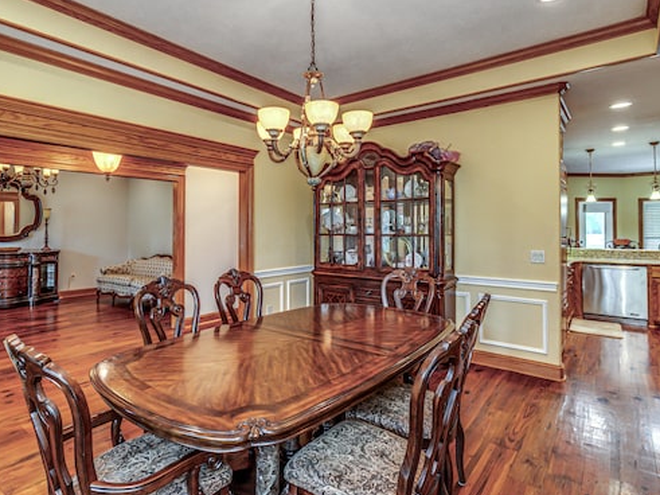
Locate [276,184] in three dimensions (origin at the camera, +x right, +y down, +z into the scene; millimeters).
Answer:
(-646, -744, 4633)

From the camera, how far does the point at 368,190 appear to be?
167 inches

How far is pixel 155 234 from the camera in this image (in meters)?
7.96

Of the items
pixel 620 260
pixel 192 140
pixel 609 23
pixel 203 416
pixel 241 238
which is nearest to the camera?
pixel 203 416

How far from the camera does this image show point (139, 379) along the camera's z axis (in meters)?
1.53

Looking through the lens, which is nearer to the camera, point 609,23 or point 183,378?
point 183,378

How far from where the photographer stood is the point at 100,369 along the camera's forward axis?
64.5 inches

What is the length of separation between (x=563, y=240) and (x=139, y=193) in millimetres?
7826

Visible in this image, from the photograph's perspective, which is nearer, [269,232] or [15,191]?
[269,232]

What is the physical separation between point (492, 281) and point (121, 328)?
482 cm

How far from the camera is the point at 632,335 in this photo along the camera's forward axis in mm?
5336

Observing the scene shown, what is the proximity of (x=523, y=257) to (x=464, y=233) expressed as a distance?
601mm

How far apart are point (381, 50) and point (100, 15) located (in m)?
2.13

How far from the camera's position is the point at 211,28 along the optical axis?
9.37 ft

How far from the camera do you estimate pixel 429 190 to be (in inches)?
153

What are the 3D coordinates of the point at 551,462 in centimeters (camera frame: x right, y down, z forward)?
(129, 125, 239)

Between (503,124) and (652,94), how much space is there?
1551 mm

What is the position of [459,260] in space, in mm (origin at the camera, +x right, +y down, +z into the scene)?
(1344, 132, 4216)

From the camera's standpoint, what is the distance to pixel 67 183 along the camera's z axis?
7.66 metres

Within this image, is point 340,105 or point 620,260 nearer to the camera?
point 340,105

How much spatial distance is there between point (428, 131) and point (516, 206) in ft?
4.03

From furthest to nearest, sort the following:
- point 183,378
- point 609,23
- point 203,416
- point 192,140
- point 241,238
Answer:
point 241,238 > point 192,140 > point 609,23 > point 183,378 > point 203,416

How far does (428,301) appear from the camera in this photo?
293 cm
